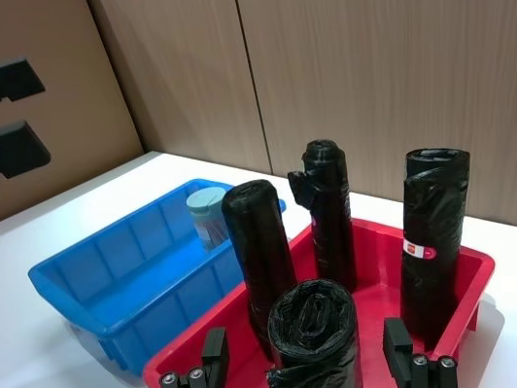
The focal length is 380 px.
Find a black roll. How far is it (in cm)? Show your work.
Location: (437, 172)
Endpoints: (403, 246), (458, 250)
Span in the image = √((458 − 403)² + (250 − 246)²) = 55 px
True span ≈ 4.1 cm
Distance from the camera = focal length × true span / span in the image = 380 × 4.1 / 55 = 28.3 cm
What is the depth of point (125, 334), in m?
0.323
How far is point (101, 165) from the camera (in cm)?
83.5
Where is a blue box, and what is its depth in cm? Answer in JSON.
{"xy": [133, 284], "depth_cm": 47.4}
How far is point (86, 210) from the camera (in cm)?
68.4
